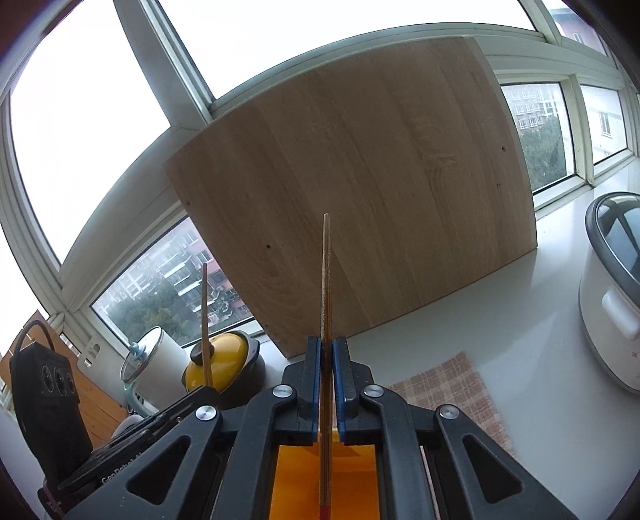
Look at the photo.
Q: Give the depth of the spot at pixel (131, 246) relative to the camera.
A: Around 391 millimeters.
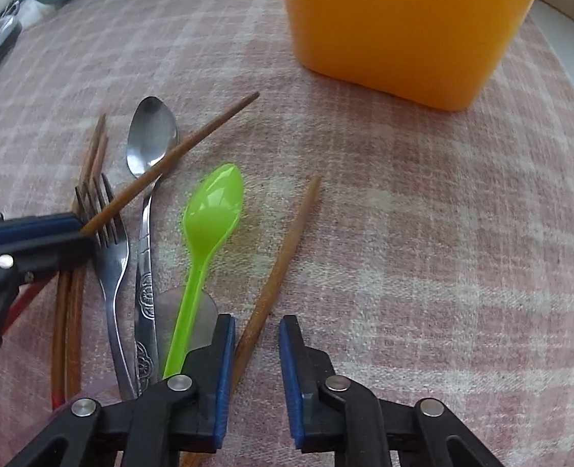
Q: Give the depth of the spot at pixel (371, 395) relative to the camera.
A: Around 71 millimeters.
